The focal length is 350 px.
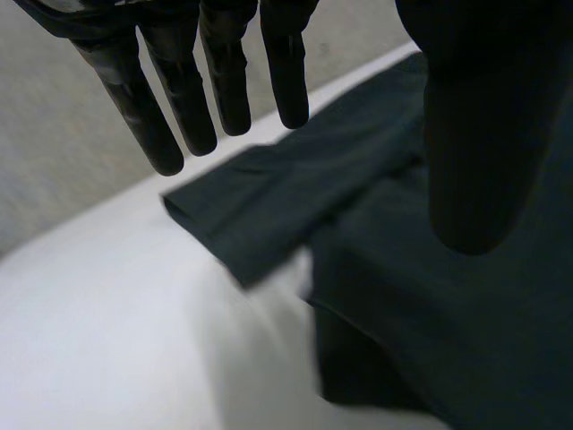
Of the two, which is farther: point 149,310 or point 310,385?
point 149,310

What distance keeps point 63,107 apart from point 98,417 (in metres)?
0.562

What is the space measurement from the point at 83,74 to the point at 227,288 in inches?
20.74

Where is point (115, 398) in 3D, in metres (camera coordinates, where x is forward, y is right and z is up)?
(0.253, -0.124, -0.131)

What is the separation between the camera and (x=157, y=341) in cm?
28.6

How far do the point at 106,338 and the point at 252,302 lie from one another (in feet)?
0.474

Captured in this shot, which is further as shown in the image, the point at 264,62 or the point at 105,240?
the point at 264,62

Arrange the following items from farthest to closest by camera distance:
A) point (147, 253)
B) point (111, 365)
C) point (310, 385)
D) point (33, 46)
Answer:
point (33, 46) > point (147, 253) > point (111, 365) > point (310, 385)

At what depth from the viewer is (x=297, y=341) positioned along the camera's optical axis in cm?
23.9

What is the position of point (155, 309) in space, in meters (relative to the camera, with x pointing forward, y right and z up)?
(0.325, -0.123, -0.085)

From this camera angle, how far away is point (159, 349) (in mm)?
277

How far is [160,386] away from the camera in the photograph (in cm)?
24.6

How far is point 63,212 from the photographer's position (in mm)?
670

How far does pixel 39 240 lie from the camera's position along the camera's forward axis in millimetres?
645

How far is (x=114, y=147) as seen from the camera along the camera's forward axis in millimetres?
667

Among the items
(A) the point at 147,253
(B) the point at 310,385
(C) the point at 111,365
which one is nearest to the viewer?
(B) the point at 310,385

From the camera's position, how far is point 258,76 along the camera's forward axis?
73.0 centimetres

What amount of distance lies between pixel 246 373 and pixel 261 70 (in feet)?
2.119

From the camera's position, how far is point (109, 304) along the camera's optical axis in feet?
1.191

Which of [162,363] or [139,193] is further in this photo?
[139,193]

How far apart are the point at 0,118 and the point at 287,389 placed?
2.178 feet

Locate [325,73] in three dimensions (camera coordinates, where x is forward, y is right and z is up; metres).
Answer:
(0.788, 0.086, 0.324)

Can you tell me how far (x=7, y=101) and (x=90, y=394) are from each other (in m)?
0.553
